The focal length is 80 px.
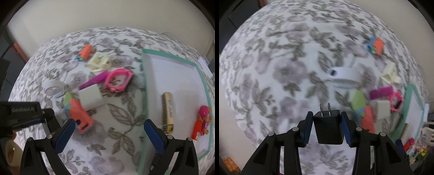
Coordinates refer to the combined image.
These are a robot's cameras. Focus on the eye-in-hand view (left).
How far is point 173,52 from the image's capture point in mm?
218

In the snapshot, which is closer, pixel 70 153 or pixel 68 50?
pixel 70 153

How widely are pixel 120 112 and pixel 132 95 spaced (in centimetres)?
4.4

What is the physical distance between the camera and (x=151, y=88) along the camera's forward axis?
0.548ft

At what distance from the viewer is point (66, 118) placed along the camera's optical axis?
166mm

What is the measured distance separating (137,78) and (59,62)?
0.284m

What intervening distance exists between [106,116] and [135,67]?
14.2 cm

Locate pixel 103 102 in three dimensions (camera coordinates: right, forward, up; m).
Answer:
(-0.010, 0.159, -0.015)

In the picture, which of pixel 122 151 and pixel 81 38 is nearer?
pixel 122 151

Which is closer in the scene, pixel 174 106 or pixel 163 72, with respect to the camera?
pixel 174 106

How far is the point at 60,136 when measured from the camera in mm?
65

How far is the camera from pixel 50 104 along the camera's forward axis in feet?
0.612

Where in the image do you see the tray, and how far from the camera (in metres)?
(145, 86), 0.155 metres

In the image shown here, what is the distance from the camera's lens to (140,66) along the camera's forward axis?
0.658 ft

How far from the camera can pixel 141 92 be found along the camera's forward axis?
171 millimetres

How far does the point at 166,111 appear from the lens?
12.6 centimetres

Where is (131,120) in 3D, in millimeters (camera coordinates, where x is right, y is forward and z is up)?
(44, 149, -50)

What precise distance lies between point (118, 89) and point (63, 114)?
13.9 centimetres
